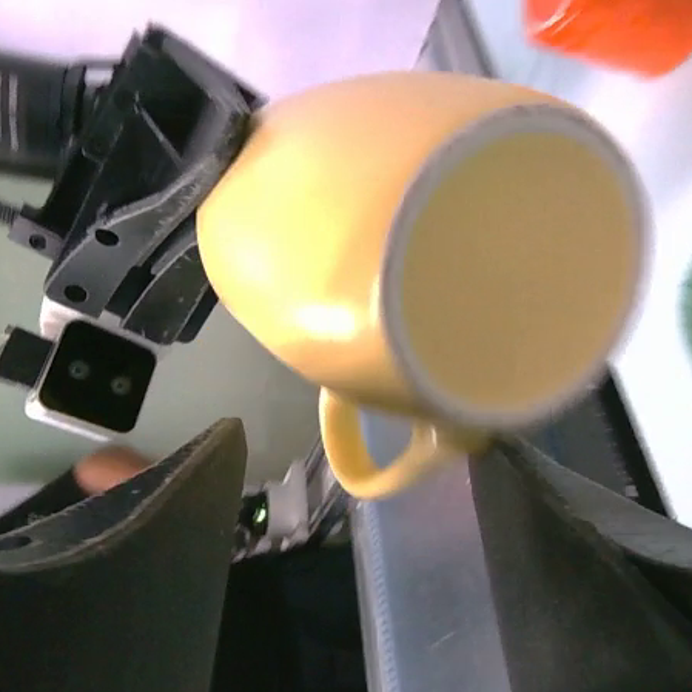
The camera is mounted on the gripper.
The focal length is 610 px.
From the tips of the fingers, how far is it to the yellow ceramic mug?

6.5 centimetres

